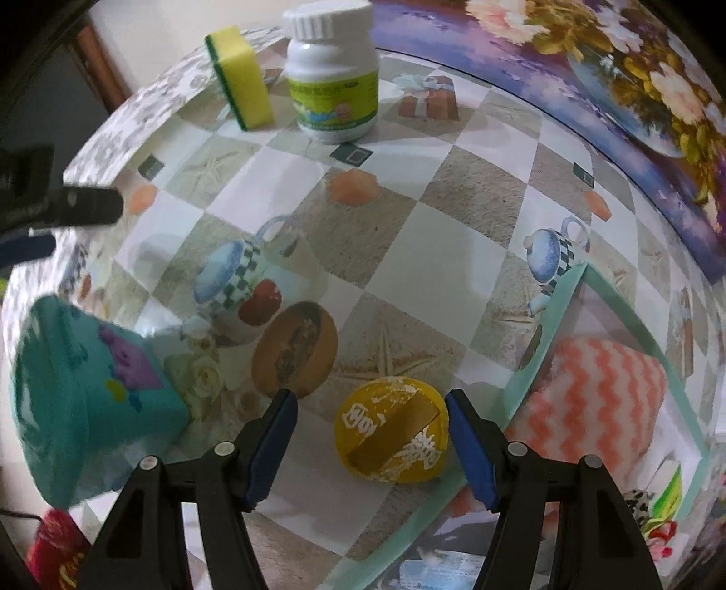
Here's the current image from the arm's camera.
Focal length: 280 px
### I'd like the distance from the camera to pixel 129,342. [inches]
That's 4.4in.

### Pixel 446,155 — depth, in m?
The depth is 0.170m.

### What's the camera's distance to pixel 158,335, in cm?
The depth is 13.9cm.

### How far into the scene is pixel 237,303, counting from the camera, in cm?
Somewhere near 14.4cm.

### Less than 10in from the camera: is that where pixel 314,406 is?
Yes

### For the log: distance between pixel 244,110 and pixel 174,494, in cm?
Close to 23.0cm.

